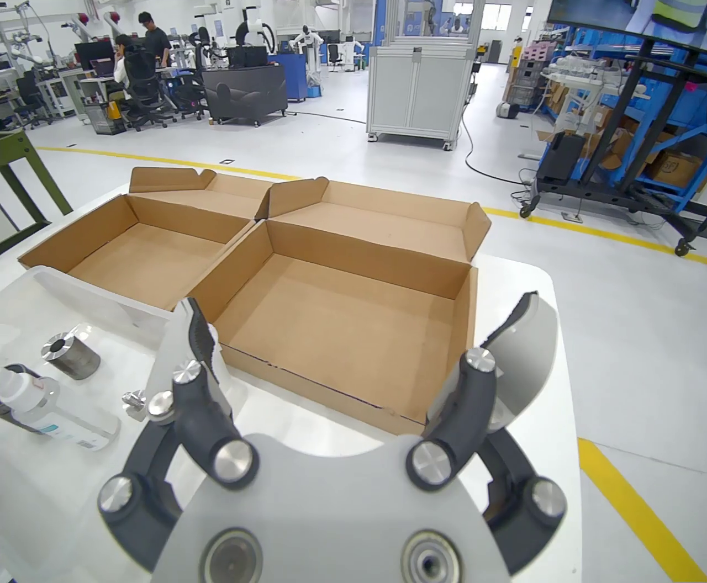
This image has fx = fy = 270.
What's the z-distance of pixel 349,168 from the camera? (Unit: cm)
That's 224.4 cm.

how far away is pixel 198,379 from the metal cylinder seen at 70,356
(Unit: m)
Close to 0.349 m.

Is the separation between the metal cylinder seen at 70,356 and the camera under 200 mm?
No

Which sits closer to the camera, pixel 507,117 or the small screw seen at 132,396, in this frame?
The small screw seen at 132,396 is closer to the camera.

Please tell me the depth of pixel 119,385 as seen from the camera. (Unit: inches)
Its depth is about 12.1 in.

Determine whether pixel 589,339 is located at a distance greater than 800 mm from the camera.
Yes

